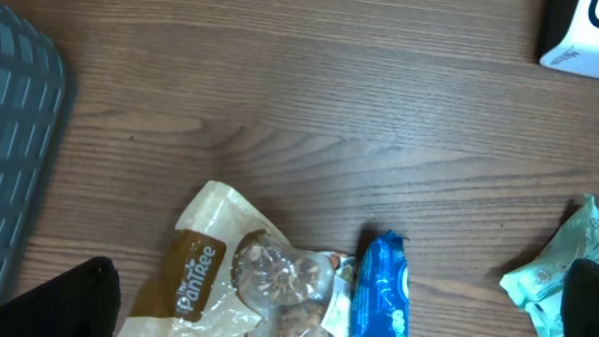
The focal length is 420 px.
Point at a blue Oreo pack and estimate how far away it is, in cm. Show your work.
Location: (380, 298)
Edges: (354, 298), (407, 298)
Span in the image = 407 - 354 = 53 px
Real span ≈ 4.4 cm
Depth = focal length × real span / span in the image = 420 × 4.4 / 53 = 34.9 cm
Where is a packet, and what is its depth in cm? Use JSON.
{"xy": [243, 305], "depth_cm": 34.8}
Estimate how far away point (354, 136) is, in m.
0.400
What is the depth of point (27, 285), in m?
0.378
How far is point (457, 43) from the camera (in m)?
0.410
